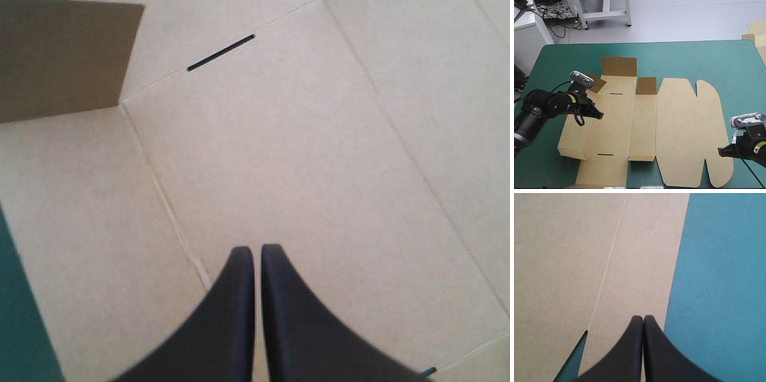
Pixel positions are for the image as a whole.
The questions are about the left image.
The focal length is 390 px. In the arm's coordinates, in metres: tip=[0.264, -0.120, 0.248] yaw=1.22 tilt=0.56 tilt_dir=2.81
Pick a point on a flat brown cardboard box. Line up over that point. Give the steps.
Flat brown cardboard box: pixel (319, 158)
Going straight down, the gripper lands at: (258, 260)
Offset right in the picture ≈ 0.049 m
Offset up in the picture ≈ 0.075 m
Picture right, in the arm's axes = (cos(yaw), sin(yaw)) = (cos(1.22), sin(1.22)) = (0.344, 0.939)
Picture up, in the arm's axes = (-sin(yaw), cos(yaw)) = (-0.939, 0.344)
Move = offset right × picture right + offset up × picture up = 0.049 × (0.344, 0.939) + 0.075 × (-0.939, 0.344) = (-0.054, 0.072) m
Target = tip + move = (0.264, -0.120) + (-0.054, 0.072) = (0.210, -0.048) m
Distance to move = √((-0.054)² + 0.072²) = 0.090 m
Lined up to begin with (within 0.02 m)? 0.090 ≥ 0.02, so no
